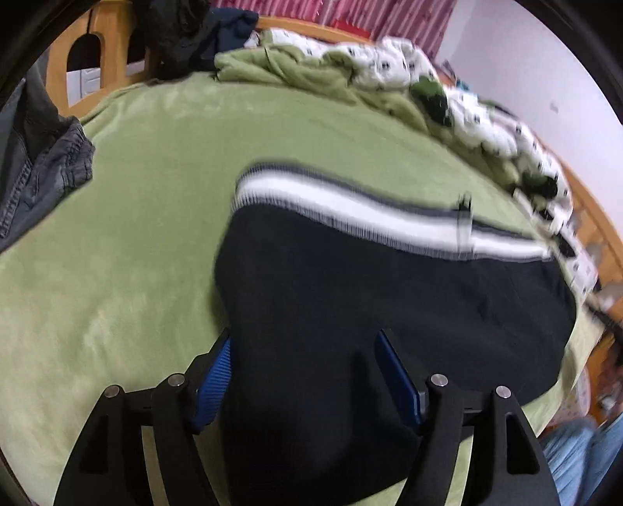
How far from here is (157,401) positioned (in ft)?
0.193

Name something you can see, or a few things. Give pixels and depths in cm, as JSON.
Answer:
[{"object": "green bed", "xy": [136, 234], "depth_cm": 16.6}, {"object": "black pants", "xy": [389, 296], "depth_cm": 16.2}]

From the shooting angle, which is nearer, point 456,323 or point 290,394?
point 290,394

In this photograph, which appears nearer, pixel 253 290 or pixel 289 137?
pixel 253 290

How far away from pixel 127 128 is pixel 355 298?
44.1cm

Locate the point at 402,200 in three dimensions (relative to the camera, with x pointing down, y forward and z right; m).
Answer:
(-0.096, 0.300, 0.129)

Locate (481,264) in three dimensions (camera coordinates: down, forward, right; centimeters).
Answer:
(-0.8, 23.6, 21.0)

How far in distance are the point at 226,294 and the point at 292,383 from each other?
0.195 feet

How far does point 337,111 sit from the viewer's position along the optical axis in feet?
1.642

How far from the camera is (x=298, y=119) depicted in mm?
394

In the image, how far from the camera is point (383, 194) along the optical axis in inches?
11.63

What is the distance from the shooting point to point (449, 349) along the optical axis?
153 millimetres

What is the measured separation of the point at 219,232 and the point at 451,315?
0.208 m

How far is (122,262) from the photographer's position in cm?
14.7

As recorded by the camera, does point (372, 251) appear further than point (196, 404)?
Yes

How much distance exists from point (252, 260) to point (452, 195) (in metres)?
0.420

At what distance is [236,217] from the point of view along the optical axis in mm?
157

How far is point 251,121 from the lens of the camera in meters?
0.346
